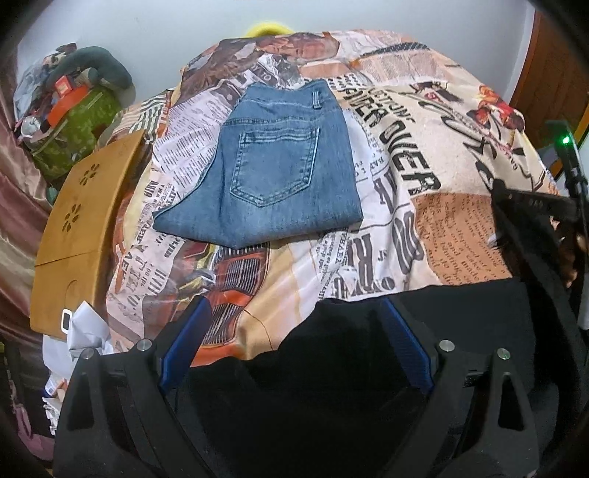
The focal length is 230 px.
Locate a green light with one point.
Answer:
(565, 140)

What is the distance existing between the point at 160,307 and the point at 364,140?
1.045 feet

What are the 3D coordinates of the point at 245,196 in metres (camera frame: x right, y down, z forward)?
(-0.059, -0.048, 0.264)

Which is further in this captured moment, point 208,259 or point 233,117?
point 233,117

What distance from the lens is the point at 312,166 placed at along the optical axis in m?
0.257

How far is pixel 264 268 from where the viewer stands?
0.799 feet

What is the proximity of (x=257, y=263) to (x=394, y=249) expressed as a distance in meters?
0.143

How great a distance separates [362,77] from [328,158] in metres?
0.311

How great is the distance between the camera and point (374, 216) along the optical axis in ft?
0.712

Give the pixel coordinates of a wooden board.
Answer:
(81, 221)

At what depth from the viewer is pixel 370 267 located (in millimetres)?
193

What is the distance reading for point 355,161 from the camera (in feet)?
0.908

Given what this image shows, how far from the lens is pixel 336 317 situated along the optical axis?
0.139 m

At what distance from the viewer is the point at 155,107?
55.9 centimetres

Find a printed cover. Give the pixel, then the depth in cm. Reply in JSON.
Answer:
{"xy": [423, 206], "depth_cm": 19.5}

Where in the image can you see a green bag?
(74, 125)

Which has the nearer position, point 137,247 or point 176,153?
point 137,247

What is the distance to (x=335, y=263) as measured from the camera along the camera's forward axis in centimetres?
20.4

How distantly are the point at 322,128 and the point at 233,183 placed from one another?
14.1 centimetres

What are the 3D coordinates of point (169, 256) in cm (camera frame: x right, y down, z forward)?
(-14.4, 2.2, 23.1)

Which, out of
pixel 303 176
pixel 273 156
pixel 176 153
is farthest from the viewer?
pixel 176 153
